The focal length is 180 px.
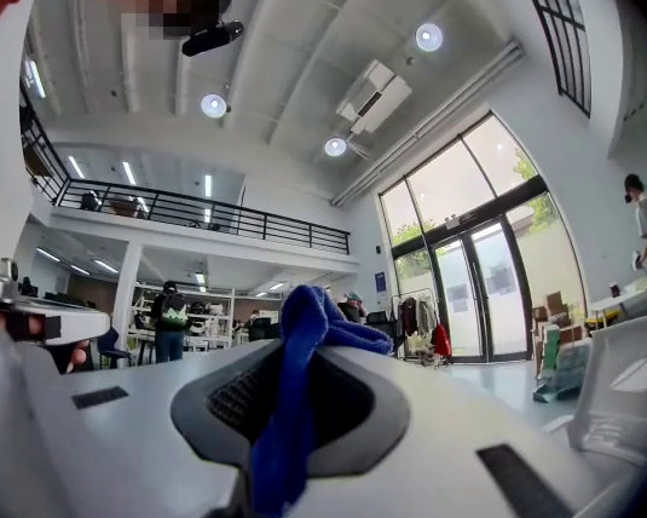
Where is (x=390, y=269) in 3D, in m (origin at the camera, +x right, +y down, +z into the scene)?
(1.684, 0.264, 4.568)

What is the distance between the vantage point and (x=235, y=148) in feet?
14.595

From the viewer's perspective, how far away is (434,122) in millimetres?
3266

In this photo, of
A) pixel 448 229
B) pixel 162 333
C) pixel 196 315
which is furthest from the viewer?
pixel 448 229

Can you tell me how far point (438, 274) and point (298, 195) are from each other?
170.58 inches

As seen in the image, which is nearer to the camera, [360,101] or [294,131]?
[360,101]

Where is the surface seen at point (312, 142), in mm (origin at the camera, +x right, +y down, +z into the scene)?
(-259, -3601, 5038)

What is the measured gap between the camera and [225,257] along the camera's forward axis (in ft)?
11.612

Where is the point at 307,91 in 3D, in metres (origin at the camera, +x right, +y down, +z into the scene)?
(-0.267, -4.231, 3.603)

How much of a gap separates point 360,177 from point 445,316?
4080 mm

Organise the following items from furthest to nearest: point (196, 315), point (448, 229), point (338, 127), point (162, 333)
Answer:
point (338, 127), point (448, 229), point (196, 315), point (162, 333)

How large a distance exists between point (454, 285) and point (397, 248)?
1665mm

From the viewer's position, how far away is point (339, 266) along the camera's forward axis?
5.037m

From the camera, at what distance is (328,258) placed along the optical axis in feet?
15.890

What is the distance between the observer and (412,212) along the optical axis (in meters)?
4.449

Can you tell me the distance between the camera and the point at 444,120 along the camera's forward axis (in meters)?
3.222

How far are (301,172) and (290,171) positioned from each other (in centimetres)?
38.8

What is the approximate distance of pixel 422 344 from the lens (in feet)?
11.326

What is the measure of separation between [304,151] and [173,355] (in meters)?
6.095

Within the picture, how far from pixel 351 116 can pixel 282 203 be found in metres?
2.917

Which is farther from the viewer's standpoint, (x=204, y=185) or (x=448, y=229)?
(x=204, y=185)

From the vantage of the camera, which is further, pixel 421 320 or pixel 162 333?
pixel 421 320

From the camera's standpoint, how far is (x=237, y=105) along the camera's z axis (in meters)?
3.708
